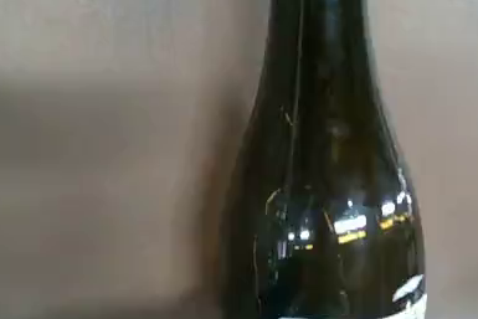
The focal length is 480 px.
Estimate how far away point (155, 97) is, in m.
0.188
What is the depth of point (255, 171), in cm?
16.7
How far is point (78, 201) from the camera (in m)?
0.185
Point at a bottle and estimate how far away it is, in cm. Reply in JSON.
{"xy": [323, 279], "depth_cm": 16.0}
